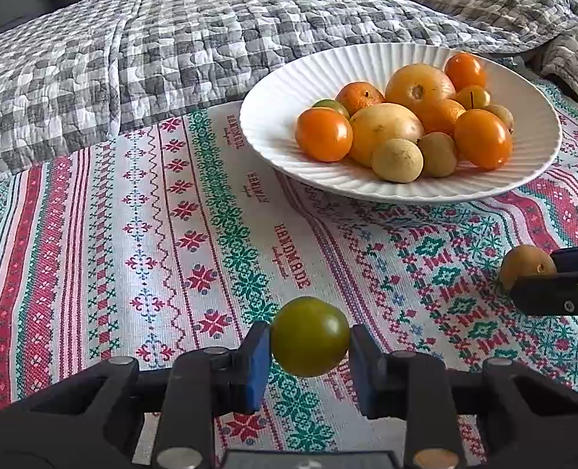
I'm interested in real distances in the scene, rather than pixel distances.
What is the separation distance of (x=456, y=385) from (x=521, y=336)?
0.12 metres

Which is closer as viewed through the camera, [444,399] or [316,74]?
[444,399]

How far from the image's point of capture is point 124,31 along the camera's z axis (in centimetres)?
40.0

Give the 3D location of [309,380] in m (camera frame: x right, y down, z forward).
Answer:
(0.009, 0.064, 0.184)

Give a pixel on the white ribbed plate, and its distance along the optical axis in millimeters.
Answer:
(275, 108), 296 millimeters

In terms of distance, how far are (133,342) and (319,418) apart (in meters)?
0.09

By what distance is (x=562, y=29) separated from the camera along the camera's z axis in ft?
1.14

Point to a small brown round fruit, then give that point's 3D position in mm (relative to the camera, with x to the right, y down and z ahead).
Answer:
[525,265], at (108, 14, 178)

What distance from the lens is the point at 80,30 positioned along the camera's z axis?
1.463ft

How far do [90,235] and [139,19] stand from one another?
31.9 centimetres

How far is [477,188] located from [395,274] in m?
0.06

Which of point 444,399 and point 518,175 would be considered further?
point 518,175

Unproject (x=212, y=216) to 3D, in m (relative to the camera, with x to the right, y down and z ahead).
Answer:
(-0.046, -0.011, 0.259)

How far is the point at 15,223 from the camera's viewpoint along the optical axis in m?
0.29

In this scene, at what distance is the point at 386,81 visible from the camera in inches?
13.12

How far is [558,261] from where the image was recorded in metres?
0.17

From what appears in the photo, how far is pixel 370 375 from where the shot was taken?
0.10 metres

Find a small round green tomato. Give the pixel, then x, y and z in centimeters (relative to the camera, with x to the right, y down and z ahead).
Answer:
(309, 336), at (0.7, 3.4, 14.2)

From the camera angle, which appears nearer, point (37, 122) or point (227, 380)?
point (227, 380)

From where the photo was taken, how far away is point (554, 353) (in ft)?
0.56
